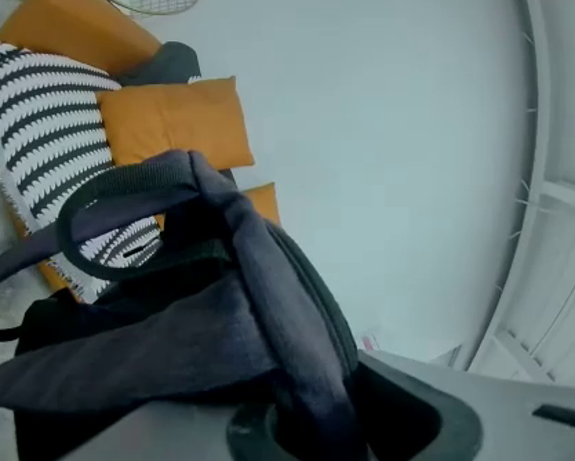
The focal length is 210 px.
**Question:** Give a pixel on a dark shoulder strap, and its distance along the optical axis in inches.
**Answer:** x=301, y=355, 3.0 in

**Question:** How much distance lies between pixel x=477, y=148 and pixel x=360, y=316, point to point?
**Answer:** 57.3 in

